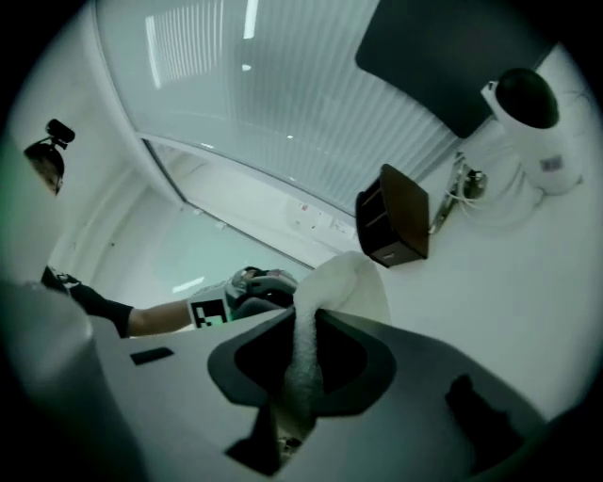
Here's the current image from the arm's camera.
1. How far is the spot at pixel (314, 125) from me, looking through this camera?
The spot at pixel (314, 125) sits about 30.4cm away.
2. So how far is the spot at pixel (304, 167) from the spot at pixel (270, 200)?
I'd say 132.6cm.
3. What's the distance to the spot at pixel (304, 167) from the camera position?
Looks like 43.4cm.
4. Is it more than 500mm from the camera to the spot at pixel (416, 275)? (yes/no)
No.
